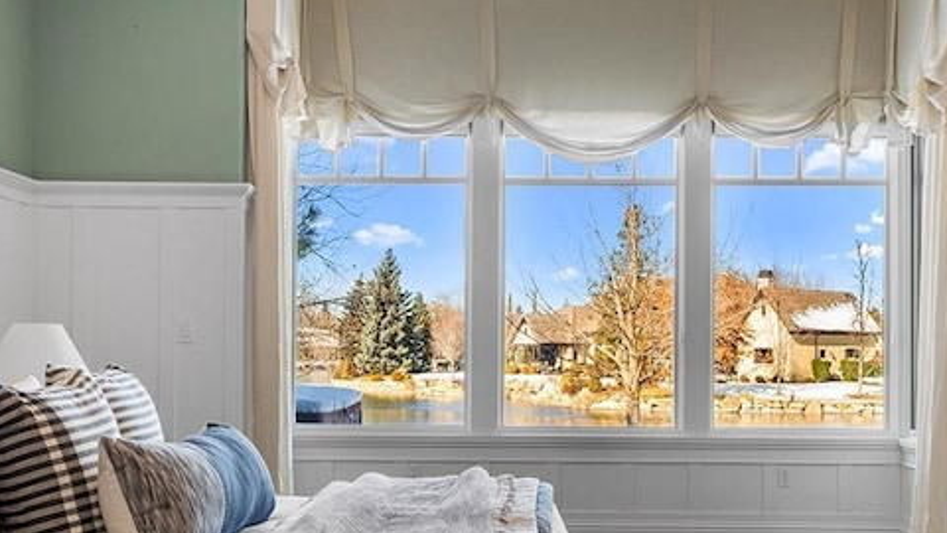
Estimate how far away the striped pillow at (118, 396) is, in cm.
308.2
